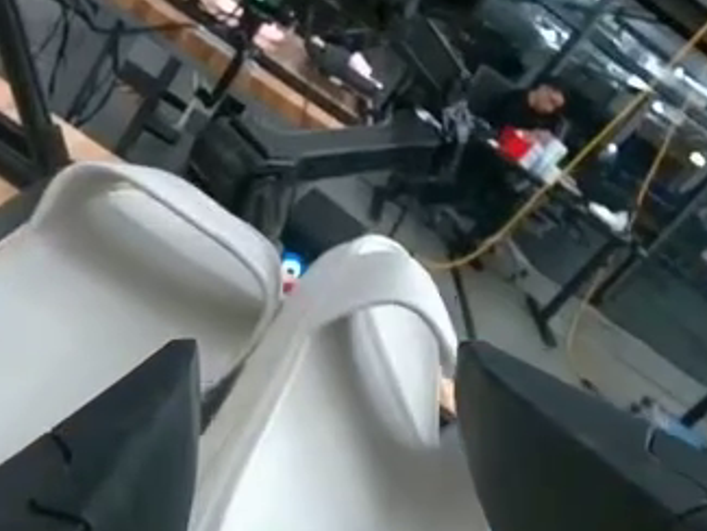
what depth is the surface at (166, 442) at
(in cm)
7.6
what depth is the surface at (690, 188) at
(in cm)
455.4
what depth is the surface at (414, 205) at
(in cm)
468.5
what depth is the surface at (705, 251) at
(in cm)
457.8
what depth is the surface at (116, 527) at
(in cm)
6.1
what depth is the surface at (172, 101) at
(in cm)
274.7
